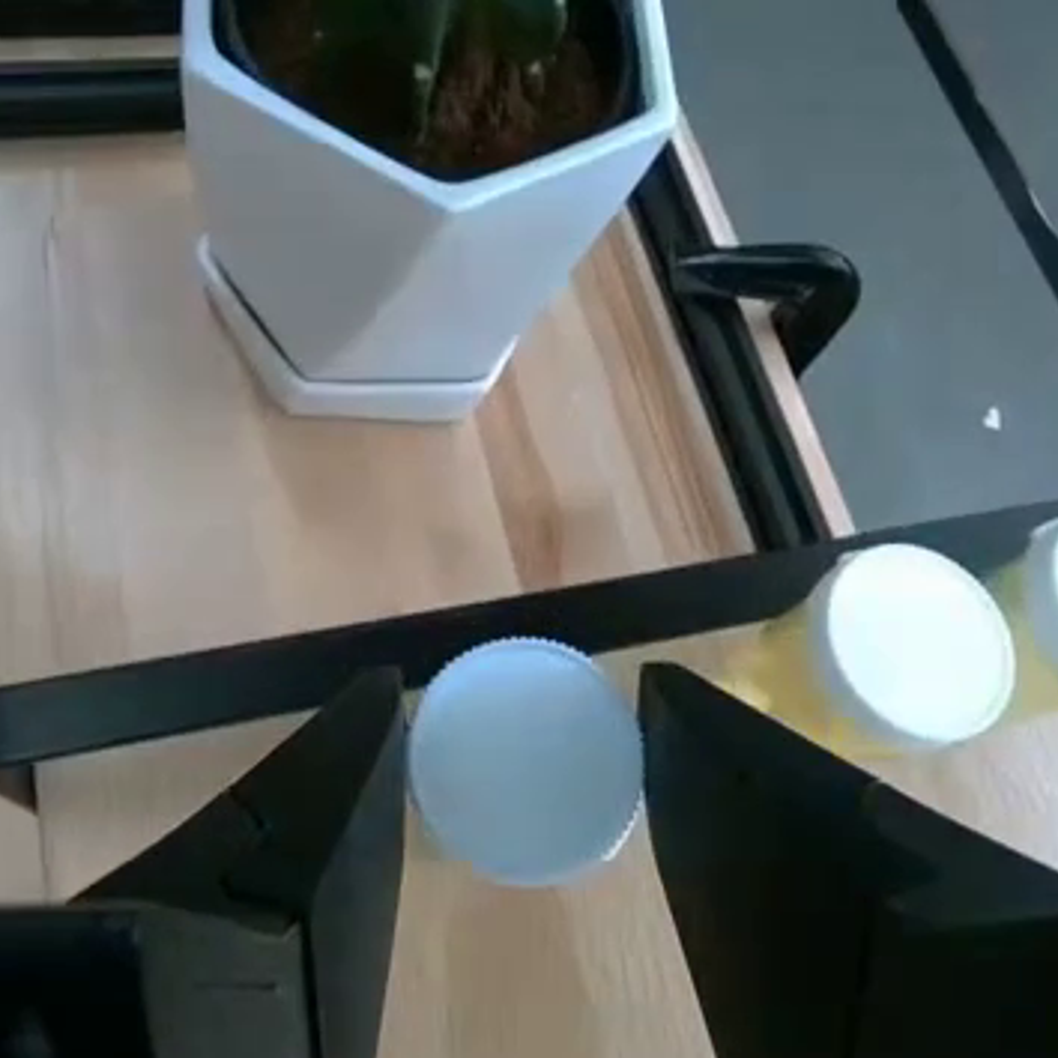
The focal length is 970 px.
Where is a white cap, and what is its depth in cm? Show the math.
Position in the image: (527, 745)
Endpoints: (524, 641), (524, 883)
Size in the image = 883 - 641 = 242 px
True size ≈ 2.5 cm
Distance from the camera = focal length × true size / size in the image = 970 × 2.5 / 242 = 10.0 cm
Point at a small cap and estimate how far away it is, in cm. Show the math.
Position in the image: (913, 647)
Endpoints: (911, 548), (911, 748)
Size in the image = 748 - 548 = 200 px
True size ≈ 2.6 cm
Distance from the camera = focal length × true size / size in the image = 970 × 2.6 / 200 = 12.6 cm
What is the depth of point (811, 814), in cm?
6.9
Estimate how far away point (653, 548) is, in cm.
36.1
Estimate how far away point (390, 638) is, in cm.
14.0
